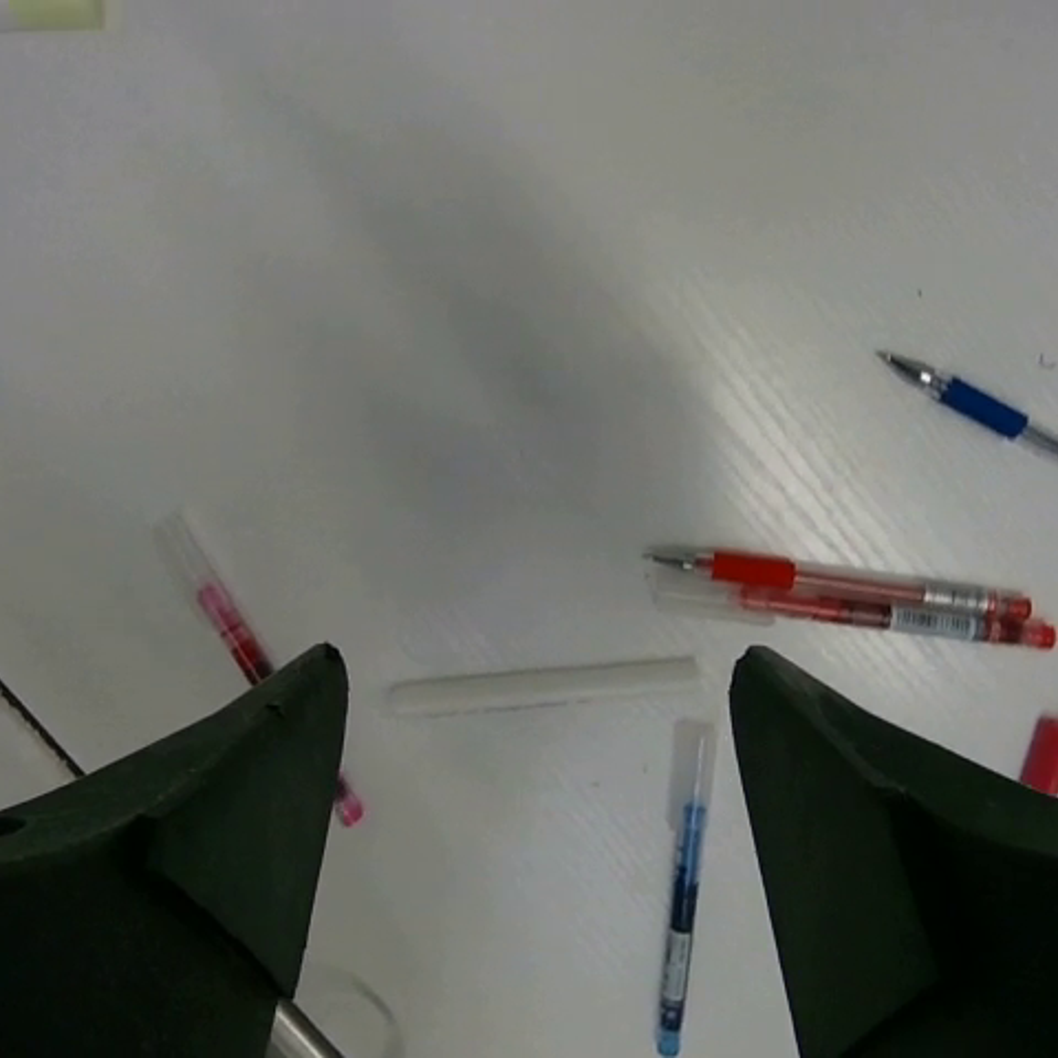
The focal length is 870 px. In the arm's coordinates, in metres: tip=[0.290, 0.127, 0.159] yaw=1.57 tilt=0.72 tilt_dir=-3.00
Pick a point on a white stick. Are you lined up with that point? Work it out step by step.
White stick: pixel (538, 686)
Going straight down, the gripper lands at: (600, 528)
Error right in the picture ≈ -0.024 m
Error up in the picture ≈ -0.062 m
Picture right, in the arm's axes = (cos(yaw), sin(yaw)) = (cos(1.57), sin(1.57)) = (0.001, 1.000)
Picture up, in the arm's axes = (-sin(yaw), cos(yaw)) = (-1.000, 0.001)
Move = error right × picture right + error up × picture up = -0.024 × (0.001, 1.000) + (-0.062) × (-1.000, 0.001) = (0.062, -0.024) m
Target = tip + move = (0.290, 0.127) + (0.062, -0.024) = (0.352, 0.103) m
Length of the move = √(0.062² + (-0.024)²) = 0.066 m
Lined up (within 0.02 m)? 0.066 ≥ 0.02, so no
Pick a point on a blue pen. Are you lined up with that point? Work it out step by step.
Blue pen: pixel (1056, 441)
Going straight down, the gripper lands at: (600, 528)
Error right in the picture ≈ 0.158 m
Error up in the picture ≈ 0.033 m
Picture right, in the arm's axes = (cos(yaw), sin(yaw)) = (cos(1.57), sin(1.57)) = (0.001, 1.000)
Picture up, in the arm's axes = (-sin(yaw), cos(yaw)) = (-1.000, 0.001)
Move = error right × picture right + error up × picture up = 0.158 × (0.001, 1.000) + 0.033 × (-1.000, 0.001) = (-0.033, 0.158) m
Target = tip + move = (0.290, 0.127) + (-0.033, 0.158) = (0.257, 0.285) m
Length of the move = √((-0.033)² + 0.158²) = 0.161 m
Lined up (within 0.02 m)? 0.161 ≥ 0.02, so no
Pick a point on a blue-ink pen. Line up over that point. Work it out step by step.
Blue-ink pen: pixel (682, 882)
Going straight down, the gripper lands at: (600, 528)
Error right in the picture ≈ 0.033 m
Error up in the picture ≈ -0.140 m
Picture right, in the arm's axes = (cos(yaw), sin(yaw)) = (cos(1.57), sin(1.57)) = (0.001, 1.000)
Picture up, in the arm's axes = (-sin(yaw), cos(yaw)) = (-1.000, 0.001)
Move = error right × picture right + error up × picture up = 0.033 × (0.001, 1.000) + (-0.140) × (-1.000, 0.001) = (0.140, 0.033) m
Target = tip + move = (0.290, 0.127) + (0.140, 0.033) = (0.430, 0.160) m
Length of the move = √(0.140² + 0.033²) = 0.144 m
Lined up to begin with (within 0.02 m)? 0.144 ≥ 0.02, so no
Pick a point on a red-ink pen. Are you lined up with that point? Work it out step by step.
Red-ink pen: pixel (241, 629)
Going straight down, the gripper lands at: (600, 528)
Error right in the picture ≈ -0.143 m
Error up in the picture ≈ -0.042 m
Picture right, in the arm's axes = (cos(yaw), sin(yaw)) = (cos(1.57), sin(1.57)) = (0.001, 1.000)
Picture up, in the arm's axes = (-sin(yaw), cos(yaw)) = (-1.000, 0.001)
Move = error right × picture right + error up × picture up = -0.143 × (0.001, 1.000) + (-0.042) × (-1.000, 0.001) = (0.042, -0.143) m
Target = tip + move = (0.290, 0.127) + (0.042, -0.143) = (0.332, -0.016) m
Length of the move = √(0.042² + (-0.143)²) = 0.149 m
Lined up (within 0.02 m)? 0.149 ≥ 0.02, so no
